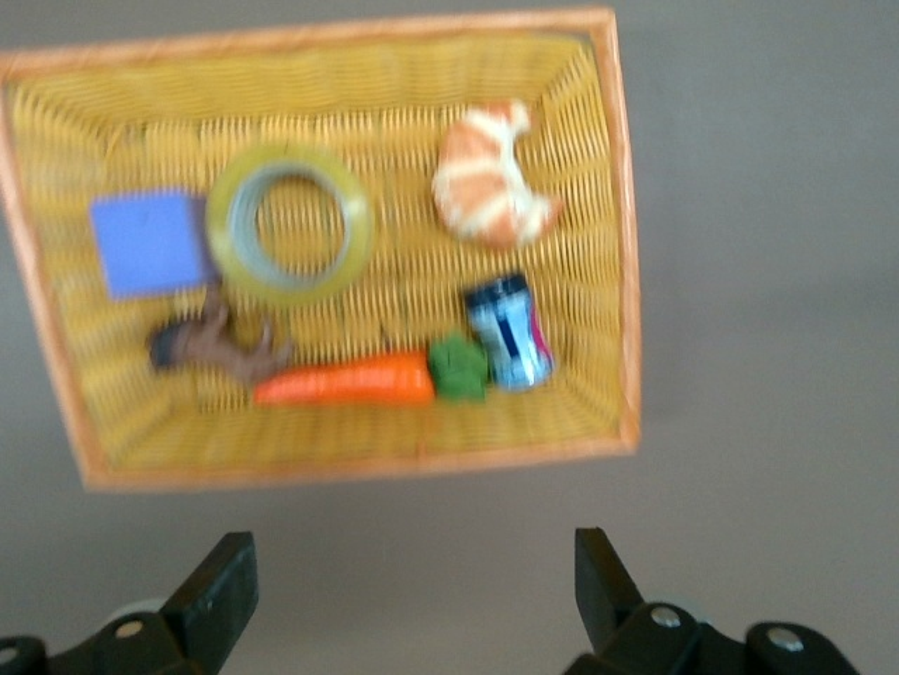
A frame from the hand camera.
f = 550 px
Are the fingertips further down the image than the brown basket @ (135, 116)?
yes
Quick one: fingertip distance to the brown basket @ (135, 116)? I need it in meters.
approximately 0.370 m
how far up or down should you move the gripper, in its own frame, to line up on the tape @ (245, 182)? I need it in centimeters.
14.1 cm up
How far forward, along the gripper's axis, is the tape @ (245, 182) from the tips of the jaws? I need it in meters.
approximately 0.216 m
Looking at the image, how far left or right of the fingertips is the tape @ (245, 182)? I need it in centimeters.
12.6 cm left
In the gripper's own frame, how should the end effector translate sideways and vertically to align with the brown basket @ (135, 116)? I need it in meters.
0.209 m left, 0.190 m up
